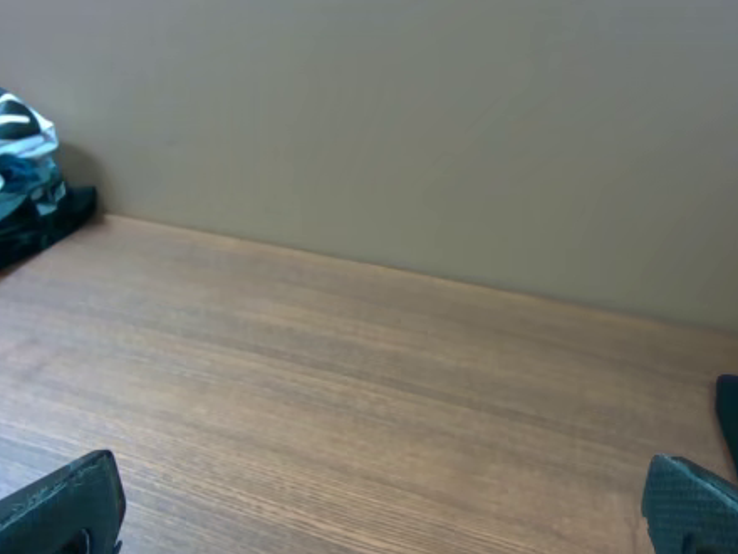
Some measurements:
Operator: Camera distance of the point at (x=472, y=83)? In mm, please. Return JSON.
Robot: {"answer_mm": 545}
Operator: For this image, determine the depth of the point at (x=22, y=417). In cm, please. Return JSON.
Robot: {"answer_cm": 37.9}
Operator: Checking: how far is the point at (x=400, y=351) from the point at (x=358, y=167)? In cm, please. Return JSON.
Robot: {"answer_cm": 23.6}
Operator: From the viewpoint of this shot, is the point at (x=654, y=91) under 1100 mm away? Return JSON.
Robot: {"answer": true}
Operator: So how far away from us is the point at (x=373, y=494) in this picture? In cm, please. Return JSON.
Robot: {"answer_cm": 33.4}
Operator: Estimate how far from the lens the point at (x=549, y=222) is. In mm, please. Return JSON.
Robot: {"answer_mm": 578}
